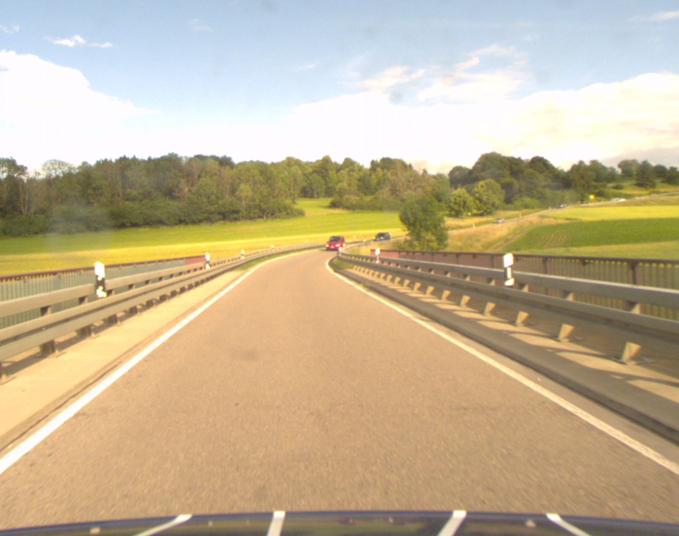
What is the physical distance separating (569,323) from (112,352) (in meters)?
6.19

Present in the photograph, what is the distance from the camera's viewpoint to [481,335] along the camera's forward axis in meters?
8.91

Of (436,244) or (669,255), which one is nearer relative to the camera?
(436,244)

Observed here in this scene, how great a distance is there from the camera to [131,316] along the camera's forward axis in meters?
10.5

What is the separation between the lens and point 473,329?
9.44m

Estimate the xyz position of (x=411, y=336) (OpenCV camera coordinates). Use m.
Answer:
(1.17, 1.16, 9.34)

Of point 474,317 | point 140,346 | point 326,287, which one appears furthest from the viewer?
point 326,287

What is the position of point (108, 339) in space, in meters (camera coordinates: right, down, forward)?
(-3.92, 1.20, 8.67)

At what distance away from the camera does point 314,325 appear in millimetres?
10693

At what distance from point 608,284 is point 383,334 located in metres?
3.51

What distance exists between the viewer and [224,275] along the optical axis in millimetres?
25568

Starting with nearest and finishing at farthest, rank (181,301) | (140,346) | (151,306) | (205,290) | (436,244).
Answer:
(140,346)
(151,306)
(181,301)
(205,290)
(436,244)

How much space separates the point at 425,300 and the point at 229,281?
10.5 metres

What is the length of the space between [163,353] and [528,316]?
538cm

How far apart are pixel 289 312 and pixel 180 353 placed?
487cm

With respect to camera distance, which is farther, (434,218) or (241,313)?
(434,218)

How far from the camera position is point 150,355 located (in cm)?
782

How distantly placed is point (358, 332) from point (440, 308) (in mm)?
3006

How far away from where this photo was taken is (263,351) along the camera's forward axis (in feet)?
26.6

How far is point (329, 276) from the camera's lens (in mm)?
27253

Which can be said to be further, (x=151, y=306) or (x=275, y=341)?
(x=151, y=306)

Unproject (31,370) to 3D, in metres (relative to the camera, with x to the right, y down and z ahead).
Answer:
(-3.91, 1.30, 6.41)

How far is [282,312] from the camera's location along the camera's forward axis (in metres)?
12.6
